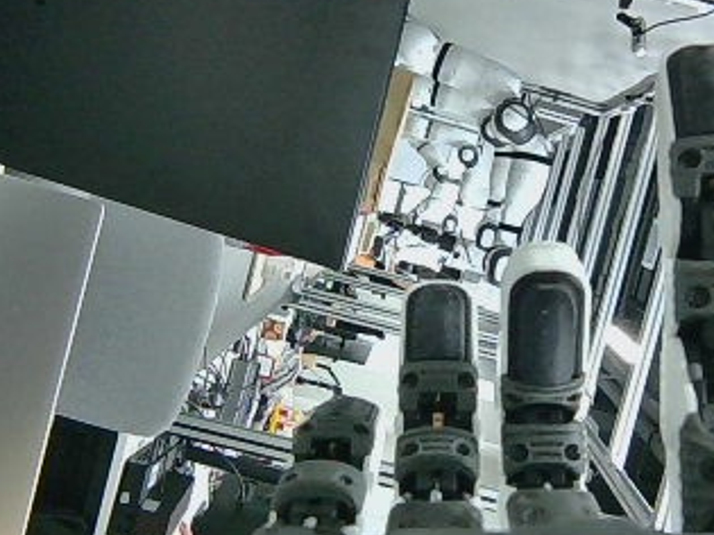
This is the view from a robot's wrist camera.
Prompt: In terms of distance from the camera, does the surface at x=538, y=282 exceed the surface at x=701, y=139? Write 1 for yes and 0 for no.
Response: 1

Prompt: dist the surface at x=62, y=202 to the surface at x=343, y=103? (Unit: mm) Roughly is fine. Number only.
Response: 266

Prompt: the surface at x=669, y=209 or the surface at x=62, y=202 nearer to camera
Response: surface at x=669, y=209

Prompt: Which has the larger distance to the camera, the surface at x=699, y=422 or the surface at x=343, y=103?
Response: surface at x=343, y=103

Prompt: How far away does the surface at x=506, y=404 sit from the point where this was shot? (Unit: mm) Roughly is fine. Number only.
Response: 217

